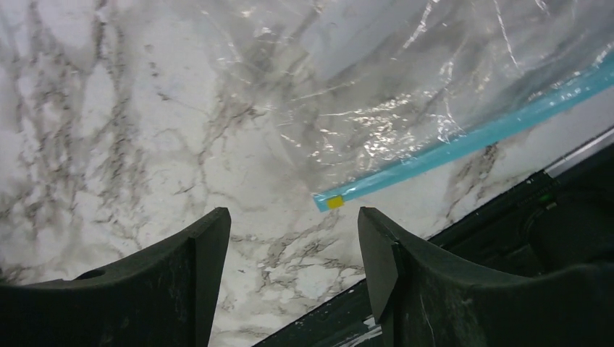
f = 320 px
Operator: Is the light blue zipper strip located at (595, 79) found on the right side of the jaws from the camera's view? Answer yes or no.
Robot: Yes.
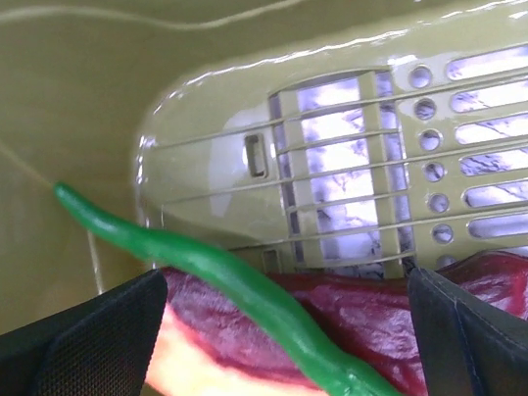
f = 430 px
Operator: Is the dark green vegetable located at (345, 376) found on the right side of the jaws from the camera's view? Answer yes or no.
Robot: Yes.
